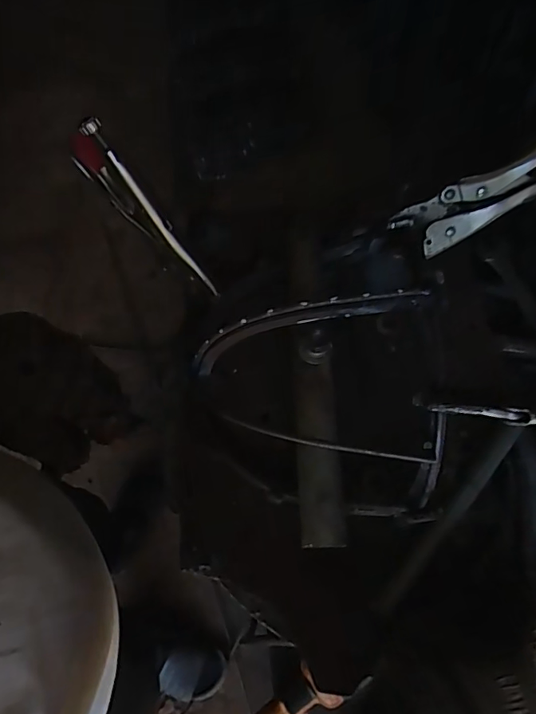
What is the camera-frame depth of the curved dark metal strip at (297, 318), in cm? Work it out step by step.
Edges: (196, 371), (429, 291)
True size across the view ≈ 18.1 cm
Apparent size = √((429 − 196)² + (371 − 291)²) = 246 px
Focal length ≈ 500 px
Distance from the camera = focal length × true size ÷ apparent size = 500 × 18.1 ÷ 246 = 36.8 cm
